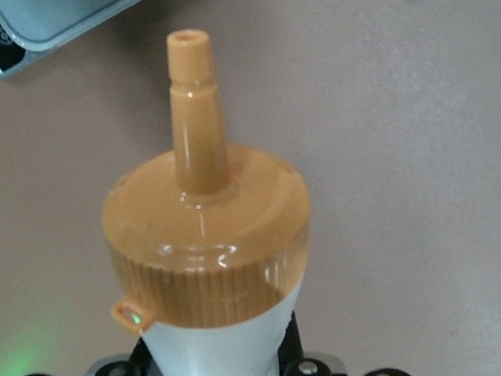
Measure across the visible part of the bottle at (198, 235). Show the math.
Physical size ≈ 4.7 cm
Endpoints: (105, 235), (307, 235)
Apparent size = 307 − 105 = 202 px
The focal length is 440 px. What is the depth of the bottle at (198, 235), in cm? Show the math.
Distance from the camera = focal length × physical size / apparent size = 440 × 4.7 / 202 = 10.2 cm
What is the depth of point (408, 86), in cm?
32.0
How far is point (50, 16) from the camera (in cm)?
28.3
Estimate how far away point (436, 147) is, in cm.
34.1
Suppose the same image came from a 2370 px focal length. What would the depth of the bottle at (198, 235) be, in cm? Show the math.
Distance from the camera = focal length × physical size / apparent size = 2370 × 4.7 / 202 = 55.1 cm
